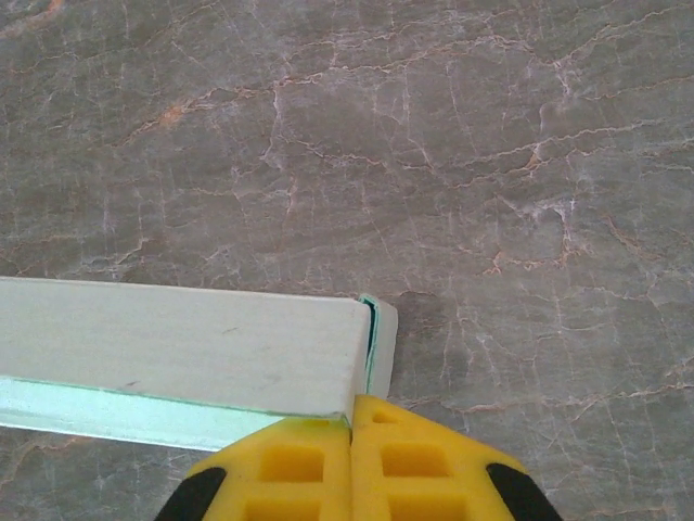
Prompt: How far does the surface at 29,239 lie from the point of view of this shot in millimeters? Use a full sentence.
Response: The estimated depth of the surface at 29,239 from the camera is 242mm.

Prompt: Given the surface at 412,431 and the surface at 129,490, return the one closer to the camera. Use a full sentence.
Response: Looking at the surface at 412,431 and the surface at 129,490, the camera sits closer to the surface at 412,431.

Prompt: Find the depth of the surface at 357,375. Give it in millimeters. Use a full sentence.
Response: The camera sees the surface at 357,375 at a depth of 87mm.

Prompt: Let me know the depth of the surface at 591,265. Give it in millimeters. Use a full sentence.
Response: The estimated depth of the surface at 591,265 from the camera is 197mm.

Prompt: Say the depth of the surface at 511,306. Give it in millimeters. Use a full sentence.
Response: The surface at 511,306 has a depth from the camera of 200mm.

